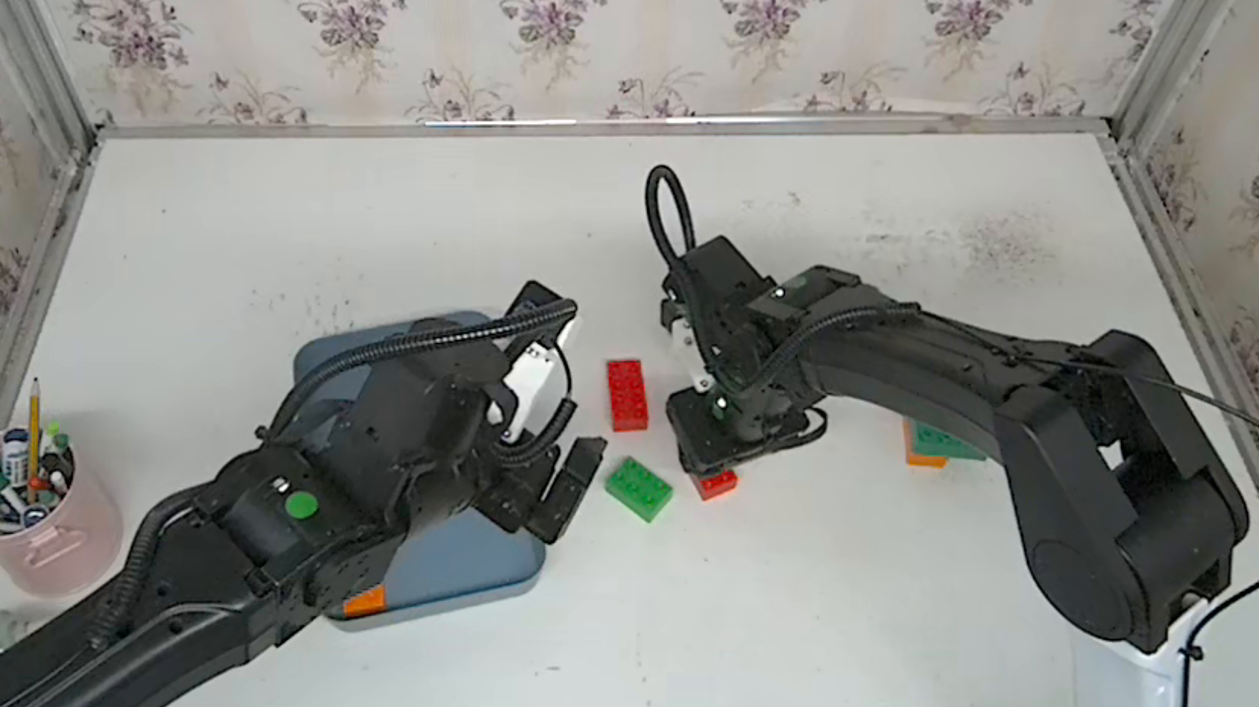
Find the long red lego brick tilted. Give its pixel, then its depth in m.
(627, 389), 1.007 m
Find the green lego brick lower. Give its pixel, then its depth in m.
(632, 484), 0.944 m
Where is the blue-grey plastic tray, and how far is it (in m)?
(454, 556), 0.911 m
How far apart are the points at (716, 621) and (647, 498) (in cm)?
11.2
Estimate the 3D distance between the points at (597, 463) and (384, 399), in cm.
17.1
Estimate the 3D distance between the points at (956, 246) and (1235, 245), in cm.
27.7
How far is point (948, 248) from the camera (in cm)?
113.9
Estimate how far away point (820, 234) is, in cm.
114.8
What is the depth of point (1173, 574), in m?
0.527
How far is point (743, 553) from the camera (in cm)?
92.6
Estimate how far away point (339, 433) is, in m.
0.577
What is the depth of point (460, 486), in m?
0.630
